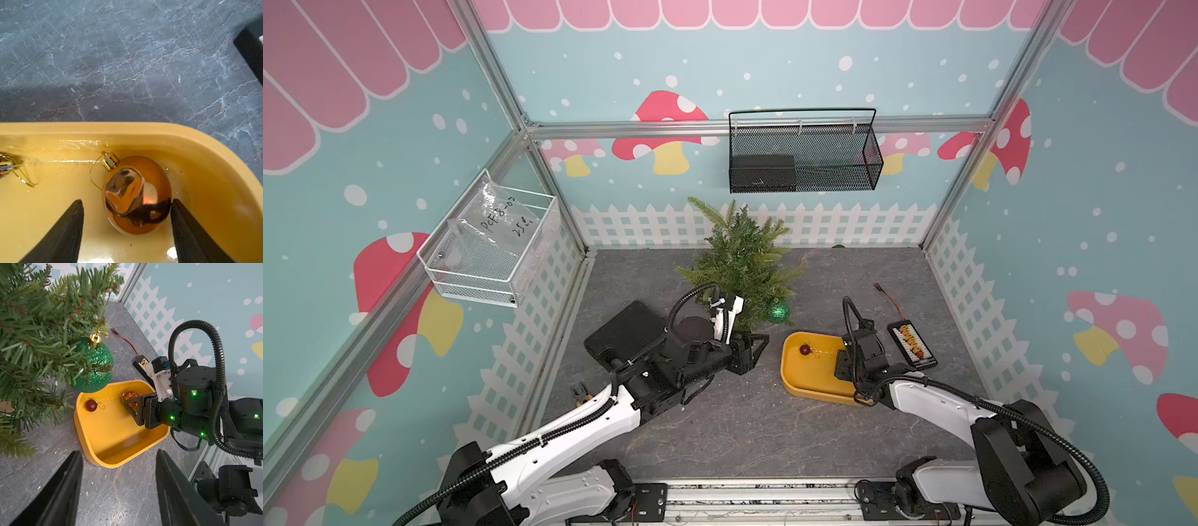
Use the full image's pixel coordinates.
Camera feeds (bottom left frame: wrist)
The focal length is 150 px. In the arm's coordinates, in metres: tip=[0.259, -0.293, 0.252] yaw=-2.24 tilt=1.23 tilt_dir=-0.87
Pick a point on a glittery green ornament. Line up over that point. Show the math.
Glittery green ornament: at (96, 365)
Going straight down, the gripper lands at: (48, 506)
Offset right in the image ~ -0.028 m, ignoring height (the point only appears right of the landing spot because of the viewpoint)
Offset up in the image ~ 0.067 m
Image right, in the arm's axes = (cos(yaw), sin(yaw)) = (cos(-2.24), sin(-2.24)) = (-0.620, -0.784)
Image up, in the arm's axes = (-sin(yaw), cos(yaw)) = (0.784, -0.620)
Move = offset right * image right + offset up * image up = -0.028 * (-0.620, -0.784) + 0.067 * (0.784, -0.620) = (0.070, -0.020) m
Goal = tip + move = (0.259, -0.293) + (0.070, -0.020) = (0.329, -0.313) m
Length of the move = sqrt(0.070**2 + (-0.020)**2) = 0.073 m
Lined up to begin with (within 0.02 m)? 0.073 >= 0.02, so no
